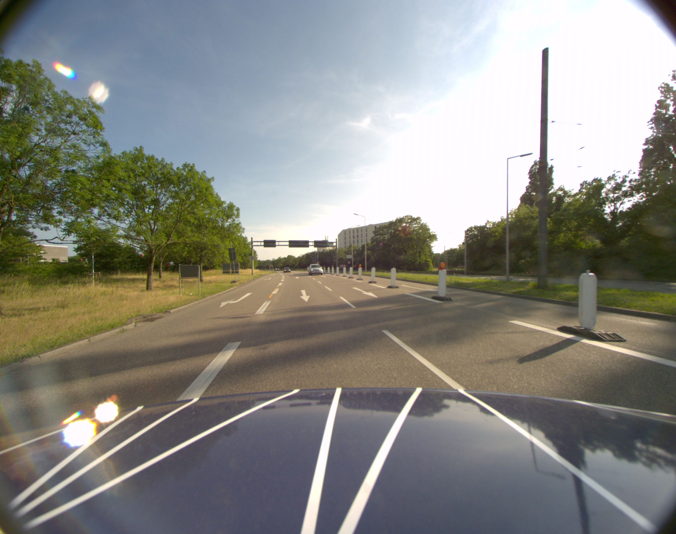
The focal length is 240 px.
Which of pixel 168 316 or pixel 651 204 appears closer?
pixel 168 316

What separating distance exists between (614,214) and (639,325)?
2853 centimetres

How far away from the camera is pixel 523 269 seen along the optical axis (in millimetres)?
32080

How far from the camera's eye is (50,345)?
5.21 metres

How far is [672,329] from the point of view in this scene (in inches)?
204

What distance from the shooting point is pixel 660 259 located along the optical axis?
19824mm

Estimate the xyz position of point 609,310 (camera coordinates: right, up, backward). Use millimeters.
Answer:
(7510, -1128, -6606)

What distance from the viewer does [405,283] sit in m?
18.5

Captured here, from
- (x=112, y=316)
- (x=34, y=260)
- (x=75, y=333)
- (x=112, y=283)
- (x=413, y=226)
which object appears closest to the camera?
(x=75, y=333)

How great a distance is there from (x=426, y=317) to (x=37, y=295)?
65.9 ft

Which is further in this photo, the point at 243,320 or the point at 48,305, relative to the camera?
the point at 48,305

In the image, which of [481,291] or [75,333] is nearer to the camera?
[75,333]

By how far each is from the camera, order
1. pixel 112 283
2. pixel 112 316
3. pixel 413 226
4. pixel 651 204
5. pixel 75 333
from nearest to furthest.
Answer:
pixel 75 333 → pixel 112 316 → pixel 112 283 → pixel 651 204 → pixel 413 226

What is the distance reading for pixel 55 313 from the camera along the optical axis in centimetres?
834

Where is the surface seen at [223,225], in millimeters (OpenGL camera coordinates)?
(-12240, 4634, -25172)

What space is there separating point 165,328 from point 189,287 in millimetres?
14383

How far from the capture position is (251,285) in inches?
881

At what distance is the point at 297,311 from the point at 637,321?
9.27 meters

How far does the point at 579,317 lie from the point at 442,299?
486cm

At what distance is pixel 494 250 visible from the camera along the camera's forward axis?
47115 mm

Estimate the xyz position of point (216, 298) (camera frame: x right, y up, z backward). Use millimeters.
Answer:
(-7100, -1654, -13696)

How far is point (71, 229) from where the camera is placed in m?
10.0

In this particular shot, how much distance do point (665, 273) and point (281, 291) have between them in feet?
94.3
